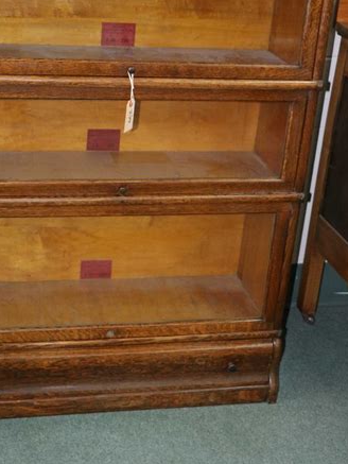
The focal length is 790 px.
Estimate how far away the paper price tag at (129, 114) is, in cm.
175.1
